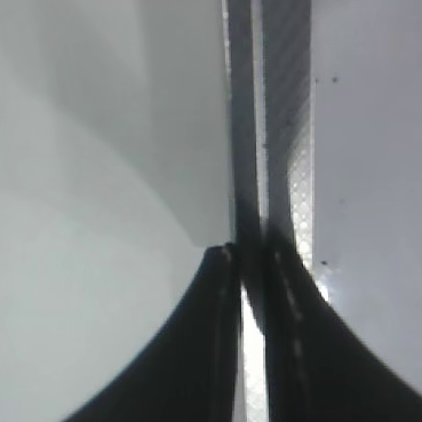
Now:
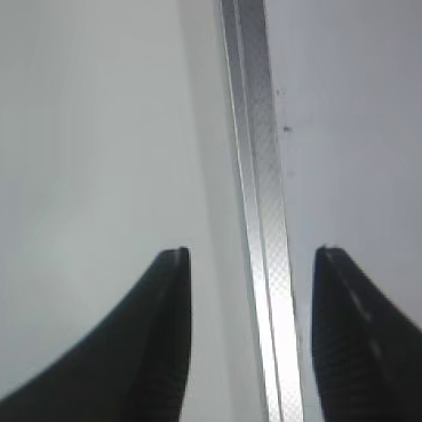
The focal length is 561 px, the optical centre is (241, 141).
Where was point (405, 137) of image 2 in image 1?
out of view
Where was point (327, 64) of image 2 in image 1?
[410, 197]
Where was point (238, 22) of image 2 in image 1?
[258, 126]
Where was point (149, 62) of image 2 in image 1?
[94, 190]
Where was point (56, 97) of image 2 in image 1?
out of view
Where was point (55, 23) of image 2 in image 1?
out of view
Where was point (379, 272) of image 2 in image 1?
out of view
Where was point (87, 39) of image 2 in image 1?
out of view
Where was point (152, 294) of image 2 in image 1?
on the gripper
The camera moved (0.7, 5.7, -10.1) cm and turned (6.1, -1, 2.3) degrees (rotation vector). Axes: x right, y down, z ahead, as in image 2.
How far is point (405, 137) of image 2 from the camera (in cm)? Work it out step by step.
In image 1: out of view, so can't triangulate
Depth by eye ~ 24.1 cm
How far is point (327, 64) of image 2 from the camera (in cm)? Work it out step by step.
In image 1: (410, 197)
Lens distortion: small
Corrected for the turn = (410, 197) rotated by (-6.1, 1, -2.3) degrees = (427, 251)
Shift in y = 251 - 64 = 187 px
Pixels from centre = 251 - 141 = 110 px
Depth = (focal length * move down - pixels from centre * move ahead) / shift = (561 * 5.7 - 110 * (-10.1)) / 187 = (3197.7 - (-1111)) / 187 = 4308.7 / 187 = 23.0 cm
